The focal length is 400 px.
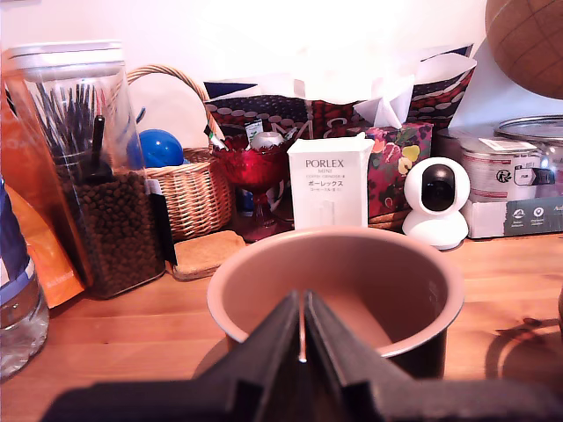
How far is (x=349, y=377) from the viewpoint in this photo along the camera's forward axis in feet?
0.26

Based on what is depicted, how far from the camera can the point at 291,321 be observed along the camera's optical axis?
0.11 metres

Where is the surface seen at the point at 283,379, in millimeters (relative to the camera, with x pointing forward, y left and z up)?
(94, 0, -40)

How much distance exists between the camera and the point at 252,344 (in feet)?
0.31

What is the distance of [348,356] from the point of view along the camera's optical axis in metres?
0.09

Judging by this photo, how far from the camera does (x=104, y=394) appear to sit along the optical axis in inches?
2.23

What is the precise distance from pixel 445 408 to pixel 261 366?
4.2 centimetres

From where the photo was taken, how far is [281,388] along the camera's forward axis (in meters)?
0.09

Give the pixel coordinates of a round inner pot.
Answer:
(353, 281)

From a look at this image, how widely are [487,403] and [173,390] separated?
0.140 feet

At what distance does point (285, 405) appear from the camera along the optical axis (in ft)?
0.32

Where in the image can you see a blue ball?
(161, 148)

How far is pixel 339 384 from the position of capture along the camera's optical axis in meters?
0.08

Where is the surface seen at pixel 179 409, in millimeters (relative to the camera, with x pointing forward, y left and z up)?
(54, 14, -27)

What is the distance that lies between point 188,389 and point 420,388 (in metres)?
0.03
